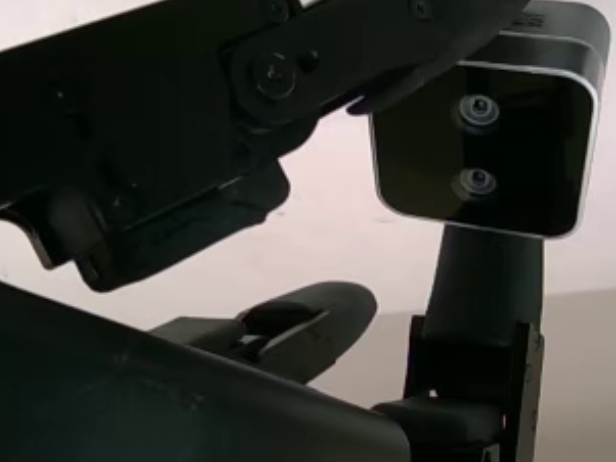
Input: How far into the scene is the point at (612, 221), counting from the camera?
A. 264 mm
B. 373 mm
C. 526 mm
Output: C.
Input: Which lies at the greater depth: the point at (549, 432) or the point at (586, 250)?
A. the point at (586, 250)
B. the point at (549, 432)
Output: B.
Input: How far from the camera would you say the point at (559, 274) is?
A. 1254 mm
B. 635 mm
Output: B.
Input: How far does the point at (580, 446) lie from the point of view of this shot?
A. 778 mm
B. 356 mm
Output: A.
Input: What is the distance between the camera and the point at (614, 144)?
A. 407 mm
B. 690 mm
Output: A.
